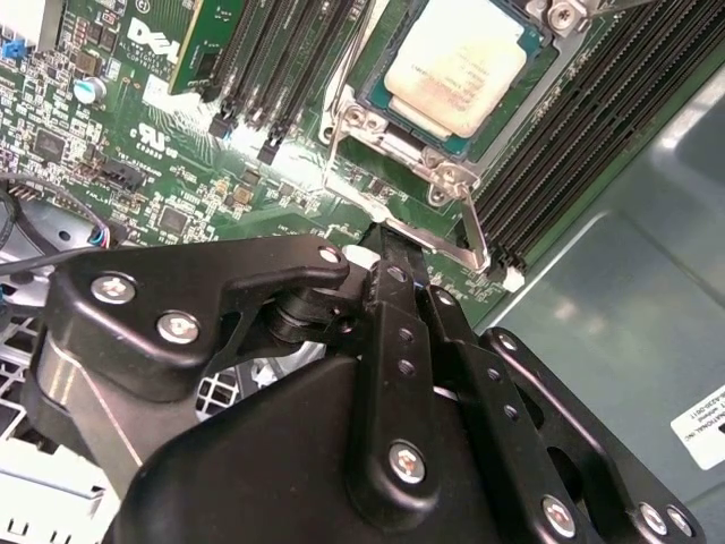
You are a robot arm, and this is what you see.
Question: How far off is the spot at (602, 94) from the spot at (580, 290)? (Unit: mm)
Answer: 80 mm.

Question: The spot at (580, 290) — depth? (Unit: mm)
Answer: 192 mm.

Question: How far is the spot at (257, 170) from the spot at (329, 83)? (Unit: mm)
Answer: 49 mm.

Question: How far from the camera would you say the spot at (227, 431) is? (Unit: mm)
Answer: 61 mm.

Question: What's the distance from my viewpoint to the spot at (257, 170)? (Unit: mm)
Answer: 198 mm.

Question: Is the spot at (602, 94) nearer than 100 mm to the camera or not? Answer yes or no.
Answer: No.

Question: What's the camera depth reading for the spot at (329, 83)? (Unit: mm)
Answer: 177 mm.

Question: Measure how far the spot at (623, 277) and the spot at (644, 65) are from each other. (Unit: mm)
Answer: 83 mm.

